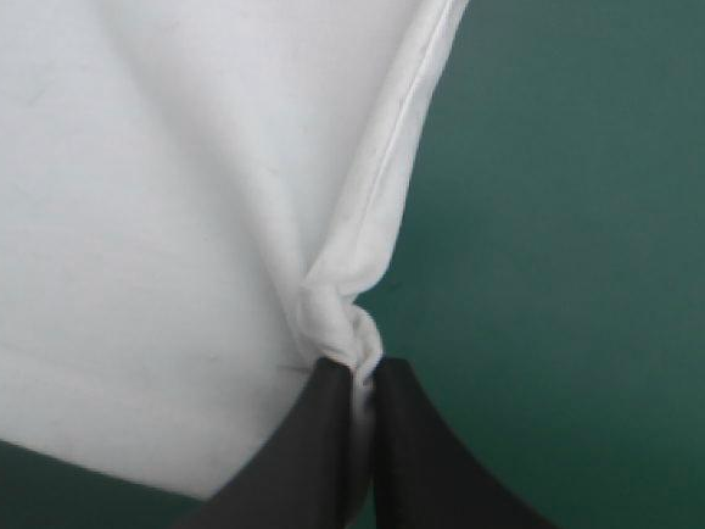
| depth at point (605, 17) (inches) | 9 |
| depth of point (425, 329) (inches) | 10 |
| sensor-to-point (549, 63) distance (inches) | 9 |
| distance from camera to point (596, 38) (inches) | 9 |
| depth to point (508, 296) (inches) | 9 |
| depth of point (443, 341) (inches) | 10 |
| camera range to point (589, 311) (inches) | 10 |
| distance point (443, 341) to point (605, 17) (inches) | 5 |
